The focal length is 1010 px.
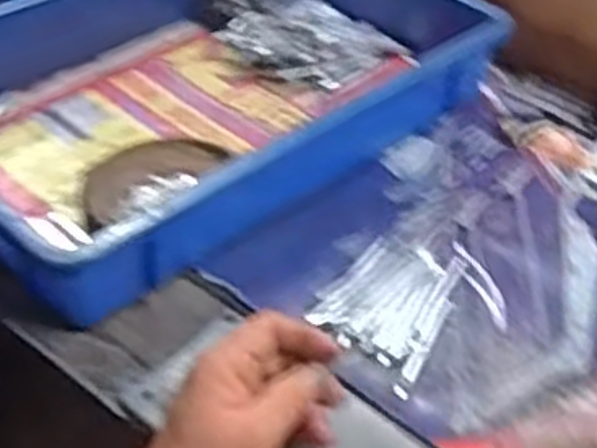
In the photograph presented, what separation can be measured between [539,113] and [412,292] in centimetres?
24.4

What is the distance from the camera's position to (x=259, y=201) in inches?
28.12

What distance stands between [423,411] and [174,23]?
0.44 m

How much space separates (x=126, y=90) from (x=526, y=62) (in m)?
0.34

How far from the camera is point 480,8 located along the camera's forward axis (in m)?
0.82

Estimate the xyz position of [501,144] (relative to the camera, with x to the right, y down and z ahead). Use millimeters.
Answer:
(162, -64, 793)

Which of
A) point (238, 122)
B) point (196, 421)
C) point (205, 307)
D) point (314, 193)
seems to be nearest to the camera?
point (196, 421)

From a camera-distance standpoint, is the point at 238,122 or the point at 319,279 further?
the point at 238,122

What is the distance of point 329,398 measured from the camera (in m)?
0.55

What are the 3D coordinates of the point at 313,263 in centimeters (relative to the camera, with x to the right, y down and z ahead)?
(1.0, 2.7, 69.9)

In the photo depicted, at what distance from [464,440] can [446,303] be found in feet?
0.36

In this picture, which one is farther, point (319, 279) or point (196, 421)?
point (319, 279)

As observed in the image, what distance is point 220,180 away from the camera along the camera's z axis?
2.088 feet

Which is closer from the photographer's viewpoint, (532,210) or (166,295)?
(166,295)

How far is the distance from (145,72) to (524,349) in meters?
0.39

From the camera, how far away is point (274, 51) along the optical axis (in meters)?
0.84

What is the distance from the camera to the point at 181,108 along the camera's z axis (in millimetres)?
808

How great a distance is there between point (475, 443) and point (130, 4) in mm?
481

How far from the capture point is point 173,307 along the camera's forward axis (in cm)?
65.4

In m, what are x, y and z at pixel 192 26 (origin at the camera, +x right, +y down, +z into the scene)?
(-0.092, -0.172, 0.884)

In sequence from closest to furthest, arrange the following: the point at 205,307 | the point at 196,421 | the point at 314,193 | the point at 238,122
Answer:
the point at 196,421
the point at 205,307
the point at 314,193
the point at 238,122

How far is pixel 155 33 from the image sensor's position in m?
0.87

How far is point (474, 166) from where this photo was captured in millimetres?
771
